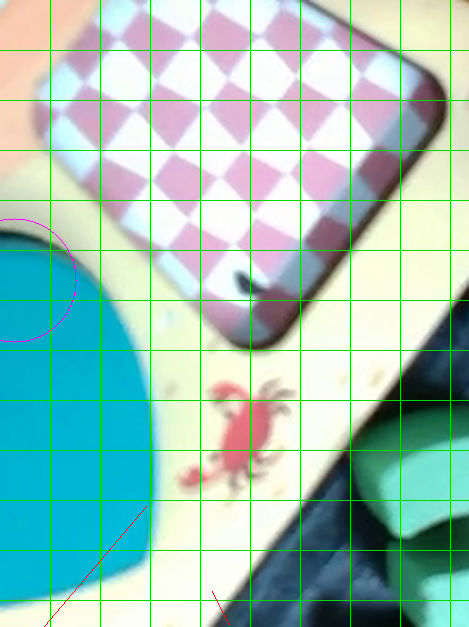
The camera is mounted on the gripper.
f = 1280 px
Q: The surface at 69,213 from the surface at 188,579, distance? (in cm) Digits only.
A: 3.0
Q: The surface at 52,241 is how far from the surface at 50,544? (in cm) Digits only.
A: 2.2
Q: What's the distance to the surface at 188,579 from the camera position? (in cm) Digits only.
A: 10.0
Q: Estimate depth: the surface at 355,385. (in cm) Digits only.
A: 10.3
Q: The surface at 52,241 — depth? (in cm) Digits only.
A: 9.4
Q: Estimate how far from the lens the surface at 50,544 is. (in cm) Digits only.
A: 9.3
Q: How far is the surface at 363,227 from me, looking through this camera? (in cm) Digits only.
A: 10.3
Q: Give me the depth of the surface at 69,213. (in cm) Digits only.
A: 9.5
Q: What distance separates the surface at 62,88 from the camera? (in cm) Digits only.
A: 9.5
